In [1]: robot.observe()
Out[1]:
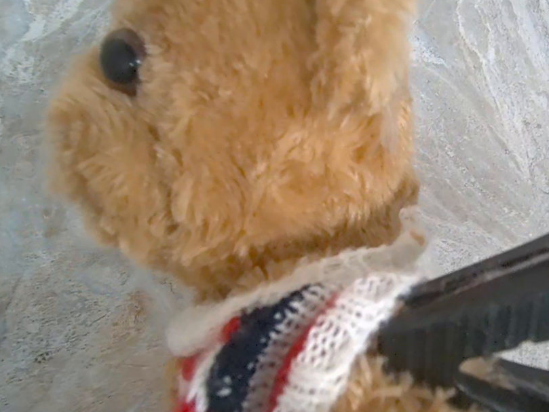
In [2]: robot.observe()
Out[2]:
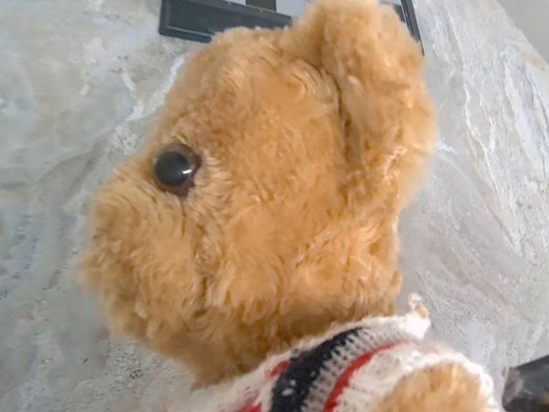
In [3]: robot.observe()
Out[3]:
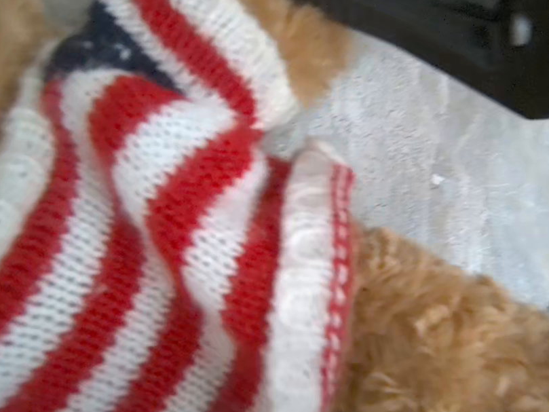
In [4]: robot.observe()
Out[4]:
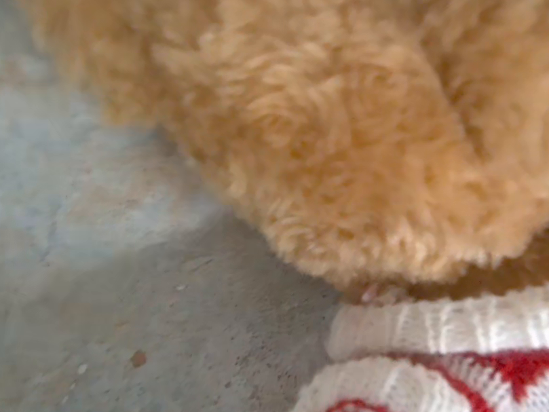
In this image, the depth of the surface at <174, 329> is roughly 13.3 cm.
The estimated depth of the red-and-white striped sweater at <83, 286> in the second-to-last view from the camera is 10.2 cm.
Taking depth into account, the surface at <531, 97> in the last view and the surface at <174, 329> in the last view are 10.5 cm apart.
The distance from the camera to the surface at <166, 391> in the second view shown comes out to 30.7 cm.
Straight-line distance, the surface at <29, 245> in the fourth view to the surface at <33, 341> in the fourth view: 2.1 cm.
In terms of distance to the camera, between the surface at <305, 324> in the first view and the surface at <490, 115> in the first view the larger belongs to the surface at <490, 115> in the first view.
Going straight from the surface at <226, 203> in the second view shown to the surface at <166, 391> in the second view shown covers 20.4 cm.
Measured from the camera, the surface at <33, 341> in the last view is 12.2 cm away.
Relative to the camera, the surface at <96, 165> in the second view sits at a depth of 37.8 cm.
